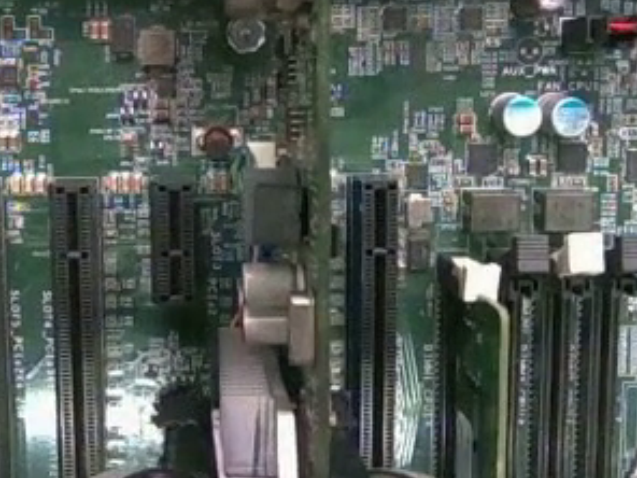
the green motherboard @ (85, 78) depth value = 16.9 centimetres
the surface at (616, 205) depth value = 18.8 centimetres
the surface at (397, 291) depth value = 18.1 centimetres
